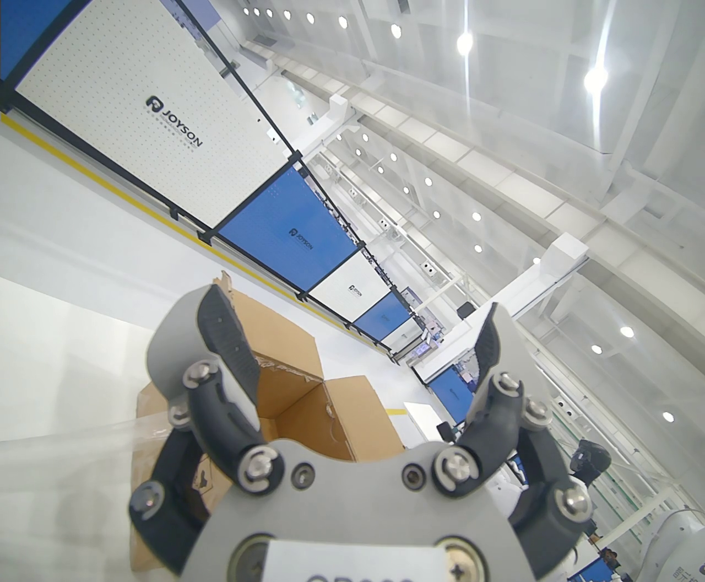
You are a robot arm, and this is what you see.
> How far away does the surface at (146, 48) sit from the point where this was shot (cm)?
142.5 cm
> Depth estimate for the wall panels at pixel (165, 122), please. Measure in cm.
172.7 cm
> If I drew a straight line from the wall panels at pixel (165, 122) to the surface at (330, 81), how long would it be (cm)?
1016.5 cm
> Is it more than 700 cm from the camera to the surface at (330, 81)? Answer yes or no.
yes
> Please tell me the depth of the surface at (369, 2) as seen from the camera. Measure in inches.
284.5 in
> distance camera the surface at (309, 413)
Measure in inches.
22.6 in
